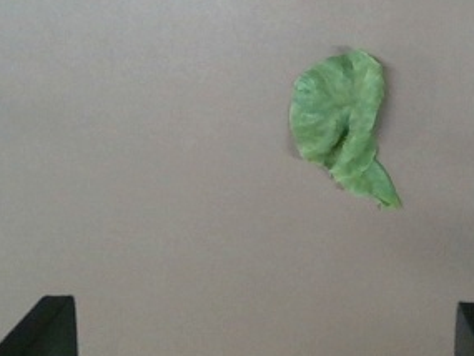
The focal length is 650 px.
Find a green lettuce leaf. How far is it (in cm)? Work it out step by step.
Position in the image: (338, 95)
Endpoints: (331, 57), (348, 190)
Apparent size = √((348 - 331)² + (190 - 57)²) = 134 px
Real size ≈ 11.8 cm
Distance = focal length × real size / apparent size = 650 × 11.8 / 134 = 57.2 cm
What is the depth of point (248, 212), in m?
0.58
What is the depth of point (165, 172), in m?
0.58
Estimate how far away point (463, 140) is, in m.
0.56
